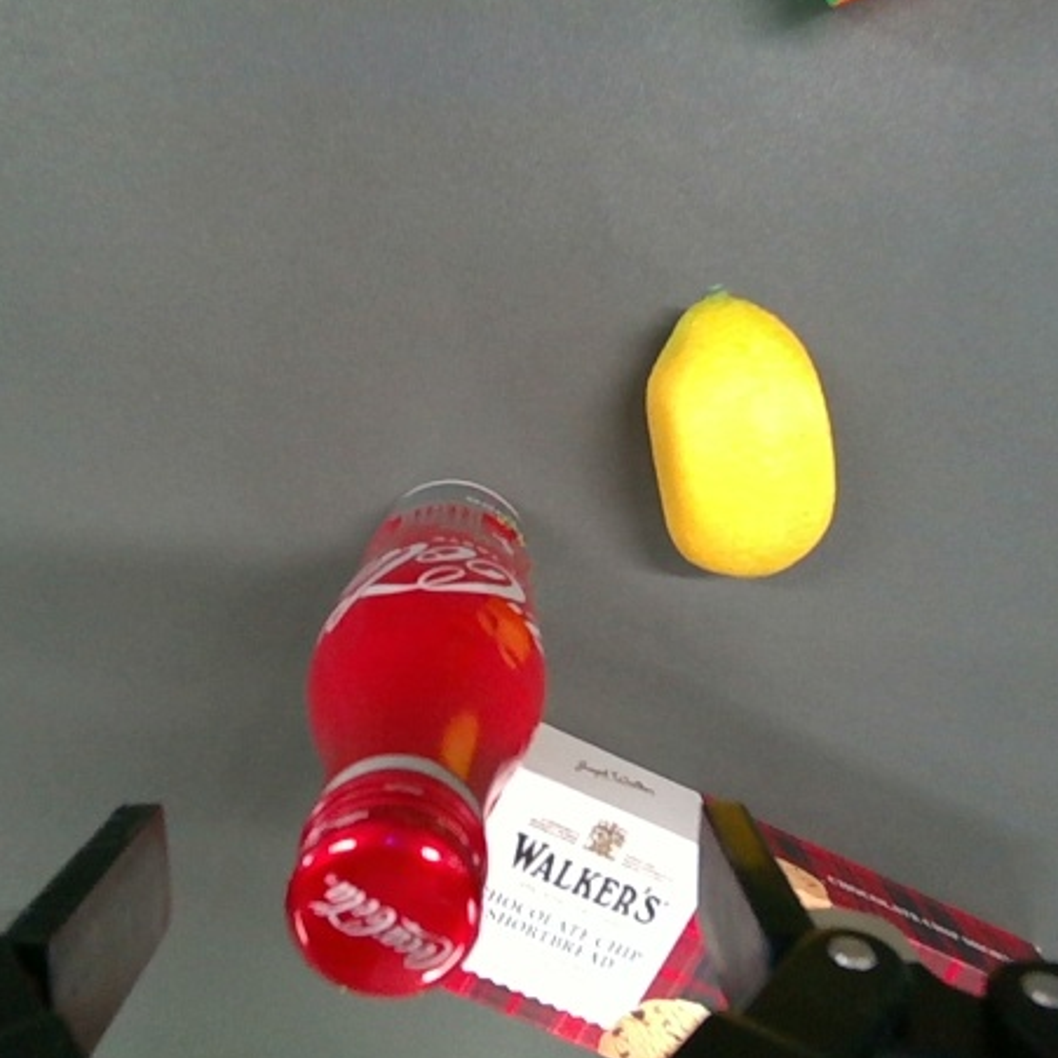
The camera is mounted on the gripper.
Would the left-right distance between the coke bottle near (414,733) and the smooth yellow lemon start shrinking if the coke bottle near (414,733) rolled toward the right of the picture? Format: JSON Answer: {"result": "yes"}
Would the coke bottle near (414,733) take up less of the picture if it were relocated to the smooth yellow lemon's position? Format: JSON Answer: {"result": "yes"}
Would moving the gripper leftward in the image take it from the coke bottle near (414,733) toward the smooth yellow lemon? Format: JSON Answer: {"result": "no"}
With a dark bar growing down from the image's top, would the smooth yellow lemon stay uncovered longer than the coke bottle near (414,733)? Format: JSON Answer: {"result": "no"}
